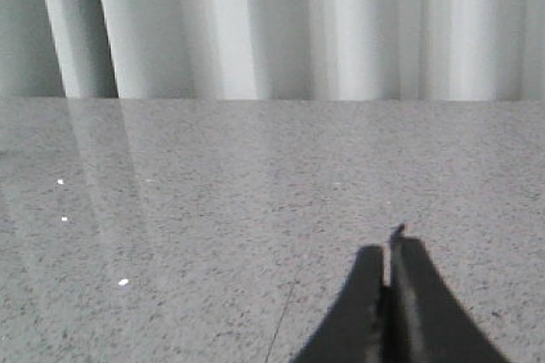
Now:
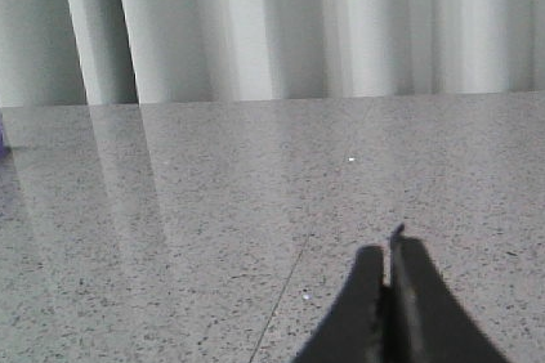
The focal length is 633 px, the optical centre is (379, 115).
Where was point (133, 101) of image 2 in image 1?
[113, 95]
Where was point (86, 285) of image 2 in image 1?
[63, 337]
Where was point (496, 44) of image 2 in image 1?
[485, 52]
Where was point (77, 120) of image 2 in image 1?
[56, 118]
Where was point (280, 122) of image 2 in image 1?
[263, 131]
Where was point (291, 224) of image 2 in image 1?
[272, 266]
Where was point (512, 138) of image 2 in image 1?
[497, 161]
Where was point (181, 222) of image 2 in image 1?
[160, 259]
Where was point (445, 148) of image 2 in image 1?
[429, 172]
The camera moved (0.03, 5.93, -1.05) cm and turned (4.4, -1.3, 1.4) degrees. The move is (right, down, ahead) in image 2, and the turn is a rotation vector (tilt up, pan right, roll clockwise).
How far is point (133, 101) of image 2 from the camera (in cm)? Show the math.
In image 1: (113, 95)
Lens distortion: small
Without the rotation = (113, 95) rotated by (-4.4, 1.3, -1.4) degrees = (130, 150)
Parallax in y = 150 - 101 = 49 px
Pixels from centre = 150 - 115 = 35 px
Depth = (focal length · move down - pixels from centre · move ahead) / parallax = (633 · 5.93 - 35 · (-1.05)) / 49 = (3753.69 - (-36.75)) / 49 = 3790.44 / 49 = 77.4 cm
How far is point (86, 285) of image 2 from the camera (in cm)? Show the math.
In image 1: (63, 337)
Lens distortion: small
Without the rotation = (63, 337) rotated by (-4.4, 1.3, -1.4) degrees = (78, 398)
Parallax in y = 398 - 285 = 113 px
Pixels from centre = 398 - 115 = 283 px
Depth = (focal length · move down - pixels from centre · move ahead) / parallax = (633 · 5.93 - 283 · (-1.05)) / 113 = (3753.69 - (-297.15)) / 113 = 4050.84 / 113 = 35.8 cm
